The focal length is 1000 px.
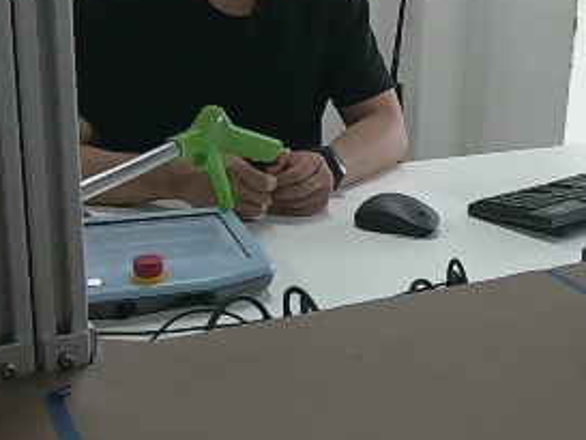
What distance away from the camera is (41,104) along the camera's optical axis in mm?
568

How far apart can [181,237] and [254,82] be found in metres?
0.435

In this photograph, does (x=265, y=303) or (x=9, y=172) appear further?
(x=265, y=303)

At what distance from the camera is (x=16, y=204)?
578 millimetres

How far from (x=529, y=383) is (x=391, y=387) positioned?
87 mm

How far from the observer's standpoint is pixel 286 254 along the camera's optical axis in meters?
1.134

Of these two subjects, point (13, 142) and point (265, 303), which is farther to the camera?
point (265, 303)

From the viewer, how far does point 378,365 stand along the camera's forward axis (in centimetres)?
63.2

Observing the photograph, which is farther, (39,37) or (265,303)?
(265,303)

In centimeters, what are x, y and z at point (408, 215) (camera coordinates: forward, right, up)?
(121.3, 14.1, 0.5)

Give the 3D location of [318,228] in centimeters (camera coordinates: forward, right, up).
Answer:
(123.2, 3.2, -1.1)

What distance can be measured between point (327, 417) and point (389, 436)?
0.133ft

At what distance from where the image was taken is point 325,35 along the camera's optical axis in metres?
1.498

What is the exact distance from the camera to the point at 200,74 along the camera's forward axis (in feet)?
4.711

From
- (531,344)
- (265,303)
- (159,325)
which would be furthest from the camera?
(265,303)

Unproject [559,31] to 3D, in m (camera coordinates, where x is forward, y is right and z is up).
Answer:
(2.381, 0.646, 0.461)

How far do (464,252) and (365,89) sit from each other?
458mm

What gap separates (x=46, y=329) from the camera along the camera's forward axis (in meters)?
0.603

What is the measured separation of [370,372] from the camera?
2.041ft

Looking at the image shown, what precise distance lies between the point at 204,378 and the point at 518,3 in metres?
2.098

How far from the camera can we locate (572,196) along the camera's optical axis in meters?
1.281

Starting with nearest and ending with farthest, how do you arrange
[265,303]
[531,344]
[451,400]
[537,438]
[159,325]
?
[537,438], [451,400], [531,344], [159,325], [265,303]

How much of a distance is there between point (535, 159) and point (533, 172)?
0.083m
